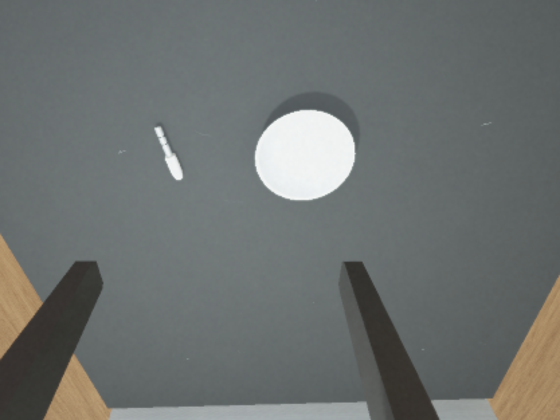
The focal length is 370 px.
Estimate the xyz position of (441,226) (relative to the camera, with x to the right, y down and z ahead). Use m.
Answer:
(0.170, 0.018, 0.408)

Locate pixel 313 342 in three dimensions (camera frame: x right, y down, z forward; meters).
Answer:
(0.044, 0.188, 0.517)

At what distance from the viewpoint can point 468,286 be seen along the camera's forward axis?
463 mm

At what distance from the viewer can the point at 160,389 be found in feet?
1.886

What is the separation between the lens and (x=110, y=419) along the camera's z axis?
0.629 m

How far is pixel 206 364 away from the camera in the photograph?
0.539 m

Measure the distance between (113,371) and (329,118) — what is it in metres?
0.500

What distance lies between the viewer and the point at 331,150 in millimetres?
344

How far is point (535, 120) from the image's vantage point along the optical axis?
1.129ft

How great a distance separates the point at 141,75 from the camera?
0.989ft

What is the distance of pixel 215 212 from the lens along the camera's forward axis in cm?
38.4

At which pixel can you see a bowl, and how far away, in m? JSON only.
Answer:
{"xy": [305, 154], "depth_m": 0.347}

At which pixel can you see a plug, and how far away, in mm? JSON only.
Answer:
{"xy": [169, 154], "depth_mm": 335}
